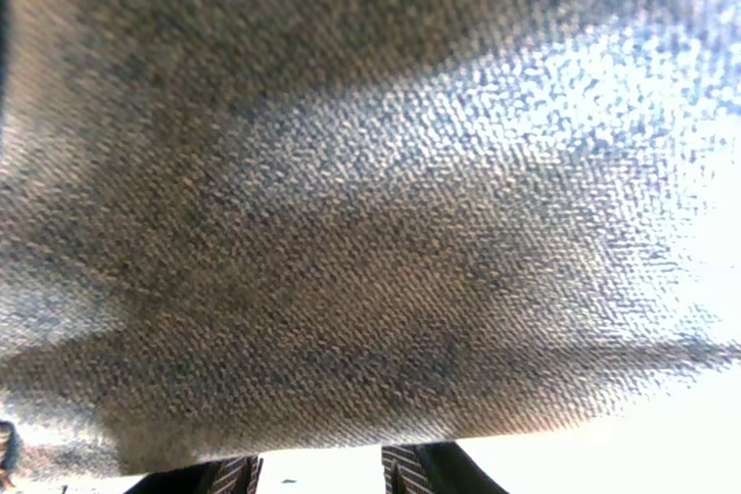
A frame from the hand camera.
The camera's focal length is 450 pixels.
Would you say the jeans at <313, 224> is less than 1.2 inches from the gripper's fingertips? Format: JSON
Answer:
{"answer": false}
